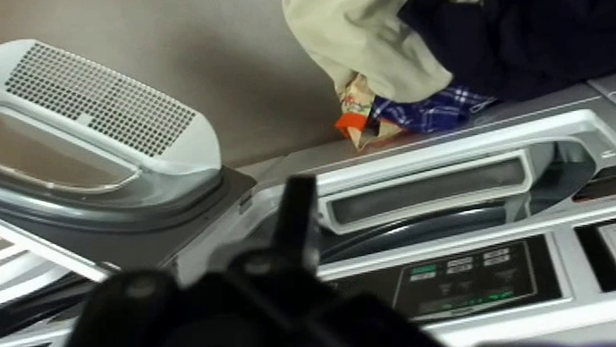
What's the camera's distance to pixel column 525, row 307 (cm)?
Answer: That's 50.8 cm.
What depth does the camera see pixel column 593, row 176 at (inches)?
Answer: That's 30.6 in.
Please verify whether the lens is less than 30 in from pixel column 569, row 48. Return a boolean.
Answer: False
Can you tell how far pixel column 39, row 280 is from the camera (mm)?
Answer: That's 980 mm.
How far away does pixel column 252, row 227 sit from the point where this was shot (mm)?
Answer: Roughly 1097 mm.
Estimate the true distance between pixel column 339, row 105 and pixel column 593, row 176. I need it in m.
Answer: They're about 0.817 m apart.
